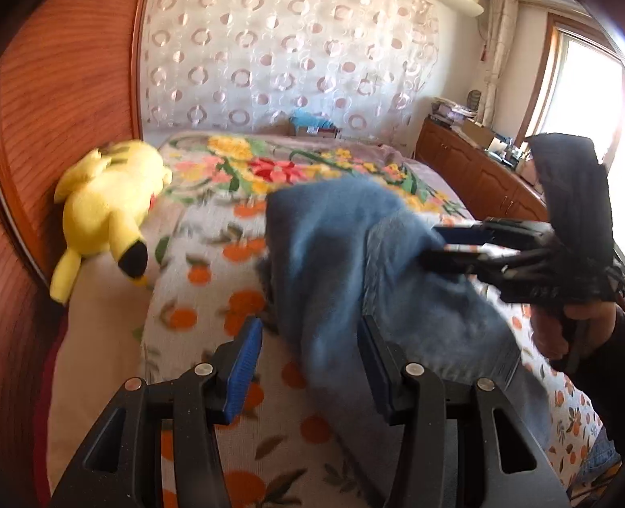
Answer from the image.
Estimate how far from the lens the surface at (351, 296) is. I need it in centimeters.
~14.1 cm

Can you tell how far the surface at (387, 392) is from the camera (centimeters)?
~6.6 cm

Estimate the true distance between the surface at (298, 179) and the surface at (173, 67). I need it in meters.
~1.500 m

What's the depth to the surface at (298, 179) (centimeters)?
~89.5 cm

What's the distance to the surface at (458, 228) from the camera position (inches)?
~7.4 in

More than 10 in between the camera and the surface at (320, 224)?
No

